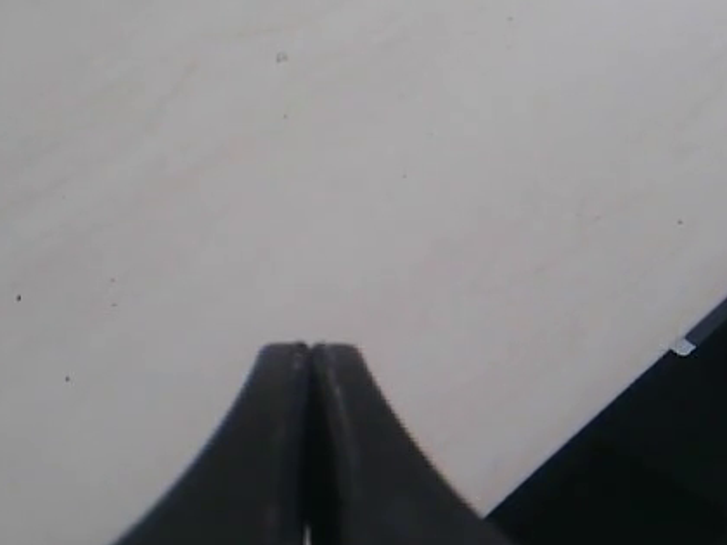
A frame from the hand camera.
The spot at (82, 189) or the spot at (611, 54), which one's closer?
The spot at (82, 189)

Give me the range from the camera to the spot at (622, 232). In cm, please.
34.1 centimeters

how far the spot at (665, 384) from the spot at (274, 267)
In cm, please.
16.7 centimeters

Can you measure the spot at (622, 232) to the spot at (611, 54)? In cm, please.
7.0 centimeters

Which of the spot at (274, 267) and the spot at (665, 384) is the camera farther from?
The spot at (665, 384)

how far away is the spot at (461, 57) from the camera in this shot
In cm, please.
31.1 centimeters

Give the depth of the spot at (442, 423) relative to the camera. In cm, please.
31.9 centimeters

